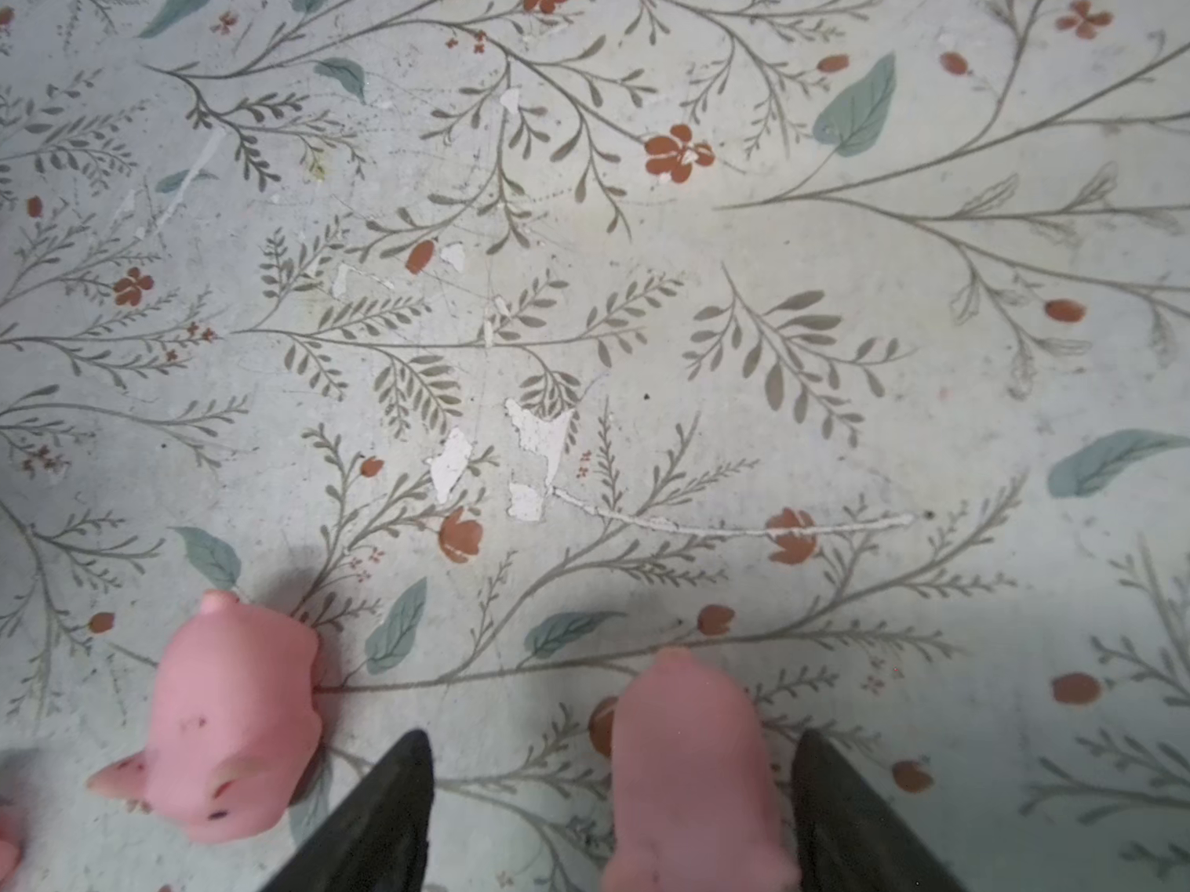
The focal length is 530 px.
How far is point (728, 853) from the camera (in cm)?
8.7
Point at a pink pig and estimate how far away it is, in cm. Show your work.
Pixel: (235, 723)
Edge pixels: (154, 686), (308, 762)
Size in pixels = √((308 - 154)² + (762 - 686)²) = 172 px
Actual size ≈ 3.6 cm
Depth = focal length · actual size / size in pixels = 530 · 3.6 / 172 = 11.1 cm
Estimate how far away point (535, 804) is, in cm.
11.8
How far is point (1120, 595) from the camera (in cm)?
10.8
